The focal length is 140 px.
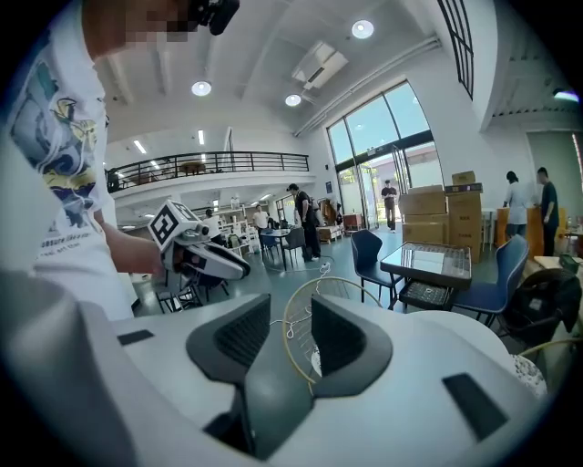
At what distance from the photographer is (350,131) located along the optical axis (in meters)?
4.174

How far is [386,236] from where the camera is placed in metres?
3.598

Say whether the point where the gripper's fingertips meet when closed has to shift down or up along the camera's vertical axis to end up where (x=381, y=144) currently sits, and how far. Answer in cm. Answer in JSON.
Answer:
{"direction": "up", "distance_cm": 274.6}

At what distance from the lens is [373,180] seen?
166.91 inches

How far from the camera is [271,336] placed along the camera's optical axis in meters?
1.170

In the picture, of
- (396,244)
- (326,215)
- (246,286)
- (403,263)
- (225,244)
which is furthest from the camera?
(326,215)

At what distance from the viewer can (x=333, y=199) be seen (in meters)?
5.202

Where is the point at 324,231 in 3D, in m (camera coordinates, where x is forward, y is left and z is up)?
(4.421, -1.168, -0.020)

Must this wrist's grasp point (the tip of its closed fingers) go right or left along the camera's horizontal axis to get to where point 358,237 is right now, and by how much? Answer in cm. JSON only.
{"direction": "right", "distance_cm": 72.9}

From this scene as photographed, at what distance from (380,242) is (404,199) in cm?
145.0

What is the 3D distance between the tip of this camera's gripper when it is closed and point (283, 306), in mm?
1775

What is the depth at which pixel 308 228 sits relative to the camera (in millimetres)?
3166

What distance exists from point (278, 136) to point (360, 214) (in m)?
4.723

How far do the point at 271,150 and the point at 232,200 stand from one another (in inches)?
105.82

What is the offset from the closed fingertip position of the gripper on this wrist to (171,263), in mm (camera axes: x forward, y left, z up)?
(74, 184, 0)

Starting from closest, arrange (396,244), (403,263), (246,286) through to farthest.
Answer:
(403,263)
(246,286)
(396,244)

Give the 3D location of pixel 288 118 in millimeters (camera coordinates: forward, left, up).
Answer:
(5381, 35, 5247)

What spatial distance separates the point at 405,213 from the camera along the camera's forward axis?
2.067 m

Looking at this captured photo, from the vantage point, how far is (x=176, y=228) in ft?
0.596

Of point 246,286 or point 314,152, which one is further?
point 314,152

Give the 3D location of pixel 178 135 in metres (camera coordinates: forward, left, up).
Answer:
(4.312, 4.792, 4.144)

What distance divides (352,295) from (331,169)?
15.815ft

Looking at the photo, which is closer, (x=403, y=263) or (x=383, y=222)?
(x=403, y=263)

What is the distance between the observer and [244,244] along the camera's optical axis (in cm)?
433.6

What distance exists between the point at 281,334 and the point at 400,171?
4.510 metres

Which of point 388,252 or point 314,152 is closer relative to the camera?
point 388,252

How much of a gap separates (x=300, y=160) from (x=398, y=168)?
4.028 m
